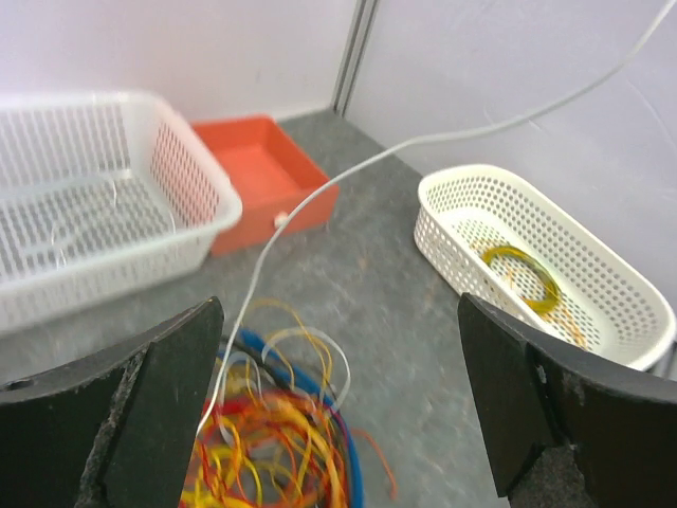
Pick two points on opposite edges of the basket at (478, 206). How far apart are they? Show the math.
Real span ≈ 35.2 cm
Edges: (422, 181), (651, 364)
Span in the image = √((651 - 422)² + (364 - 181)²) = 293 px
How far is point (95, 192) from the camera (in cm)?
52.1
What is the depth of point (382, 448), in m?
0.405
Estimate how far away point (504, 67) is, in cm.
64.8
